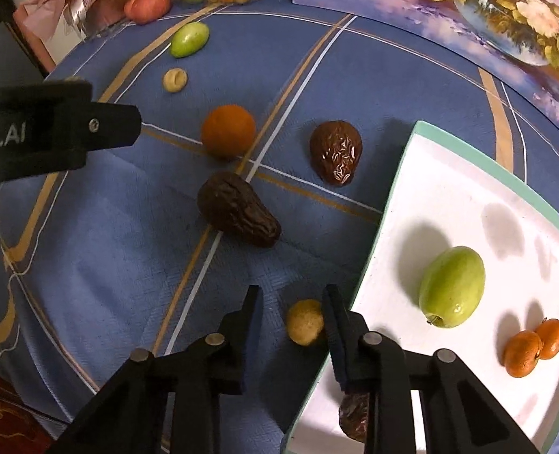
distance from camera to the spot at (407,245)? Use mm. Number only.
142

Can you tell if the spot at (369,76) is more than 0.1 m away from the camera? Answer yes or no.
yes

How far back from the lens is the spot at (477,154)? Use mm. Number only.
131

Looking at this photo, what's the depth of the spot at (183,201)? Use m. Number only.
0.164

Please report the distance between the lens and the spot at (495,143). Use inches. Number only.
6.3

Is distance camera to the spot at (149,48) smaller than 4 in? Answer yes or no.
no

